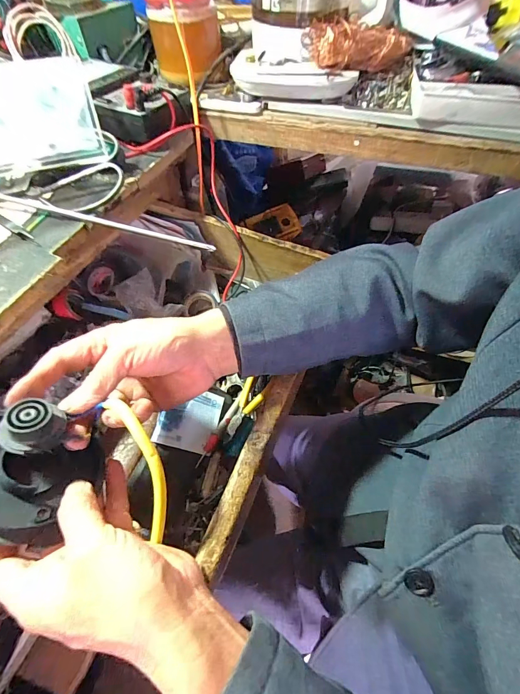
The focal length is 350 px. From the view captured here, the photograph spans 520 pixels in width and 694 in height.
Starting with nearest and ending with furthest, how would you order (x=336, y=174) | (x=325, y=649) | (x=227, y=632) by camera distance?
(x=227, y=632) → (x=325, y=649) → (x=336, y=174)

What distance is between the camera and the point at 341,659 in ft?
1.213

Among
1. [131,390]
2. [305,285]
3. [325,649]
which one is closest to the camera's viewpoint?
[131,390]

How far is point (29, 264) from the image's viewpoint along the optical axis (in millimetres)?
328

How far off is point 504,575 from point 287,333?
22.5 centimetres

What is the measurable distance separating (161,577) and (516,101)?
56.4 centimetres

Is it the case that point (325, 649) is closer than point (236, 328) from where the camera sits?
No

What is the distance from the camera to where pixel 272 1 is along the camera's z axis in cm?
45.0

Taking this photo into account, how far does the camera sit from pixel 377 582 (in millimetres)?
356

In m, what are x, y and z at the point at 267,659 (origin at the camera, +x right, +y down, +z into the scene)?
(0.005, 0.186, 0.206)

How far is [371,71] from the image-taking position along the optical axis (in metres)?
0.465

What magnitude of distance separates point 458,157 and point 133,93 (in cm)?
38.2

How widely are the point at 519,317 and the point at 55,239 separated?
1.323 feet

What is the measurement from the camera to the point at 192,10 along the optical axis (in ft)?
1.517

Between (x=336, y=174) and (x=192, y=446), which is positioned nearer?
(x=192, y=446)

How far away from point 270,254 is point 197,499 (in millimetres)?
328

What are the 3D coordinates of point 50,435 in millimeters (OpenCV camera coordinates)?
(-146, 62, 249)

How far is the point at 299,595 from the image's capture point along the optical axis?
0.407 m

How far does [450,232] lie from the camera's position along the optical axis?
0.329 meters

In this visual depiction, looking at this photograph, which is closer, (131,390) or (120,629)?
(120,629)

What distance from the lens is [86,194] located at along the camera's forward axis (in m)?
0.401

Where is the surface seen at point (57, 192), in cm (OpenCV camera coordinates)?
(-22.0, -16.8, 39.3)

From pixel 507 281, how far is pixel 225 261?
374 mm
